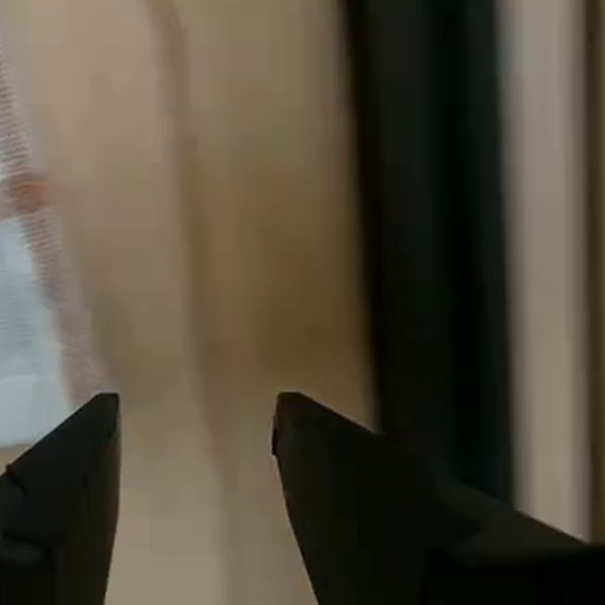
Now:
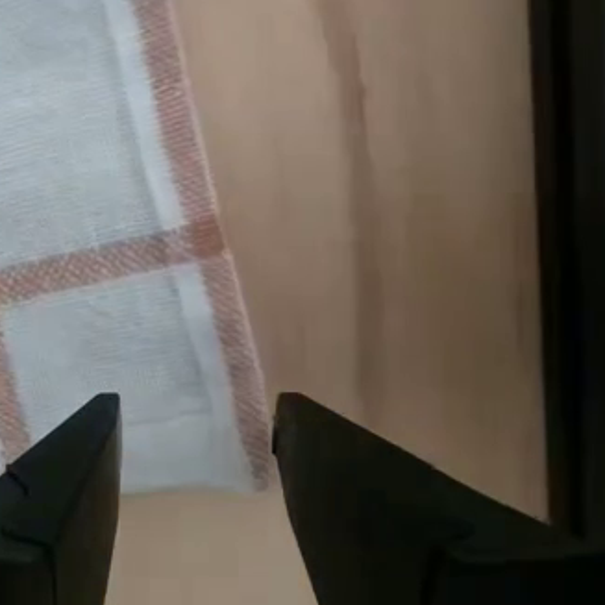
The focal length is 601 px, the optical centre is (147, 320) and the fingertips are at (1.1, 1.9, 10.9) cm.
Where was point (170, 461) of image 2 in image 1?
[0, 420]
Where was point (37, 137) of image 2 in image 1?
out of view
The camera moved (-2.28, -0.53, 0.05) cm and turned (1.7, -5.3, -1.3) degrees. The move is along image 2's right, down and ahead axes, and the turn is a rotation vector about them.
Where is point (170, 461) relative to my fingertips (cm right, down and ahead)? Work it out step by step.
Same point in image 1: (0, 420)
Lens distortion: small
With the camera's turn undone = (0, 420) rotated by (-1.7, 5.3, 1.3) degrees = (55, 434)
Disparity in x = 55 − 170 = -115 px
Pixels from centre = 55 − 147 = -92 px
Depth = (focal length × move right − pixels from centre × move ahead) / disparity = (601 × (-2.28) − (-92) × 0.05) / (-115) = (-1370.28 − (-4.6)) / (-115) = -1365.68 / (-115) = 11.9 cm
Right of the camera = (x − centre x) × depth / focal length = (170 − 147) × 11.9 / 601 = 0.5 cm
Down from the camera = (y − centre y) × depth / focal length = (461 − 320) × 11.9 / 601 = 2.8 cm
Offset = (right, down, depth) − fingertips = (0.5, 2.8, 11.9) − (1.1, 1.9, 10.9) = (-0.6, 0.9, 1.0) cm
Between the fingers? maybe
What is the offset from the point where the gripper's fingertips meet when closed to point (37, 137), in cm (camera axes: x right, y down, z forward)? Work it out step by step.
Same point in image 1: out of view, so can't triangulate
Estimated depth ≈ 11.4 cm
Right of the camera = (x − centre x) × depth / focal length = (37 − 147) × 11.4 / 601 = -2.1 cm
Down from the camera = (y − centre y) × depth / focal length = (137 − 320) × 11.4 / 601 = -3.5 cm
Offset = (right, down, depth) − fingertips = (-2.1, -3.5, 11.4) − (1.1, 1.9, 10.9) = (-3.2, -5.4, 0.5) cm
Between the fingers? no
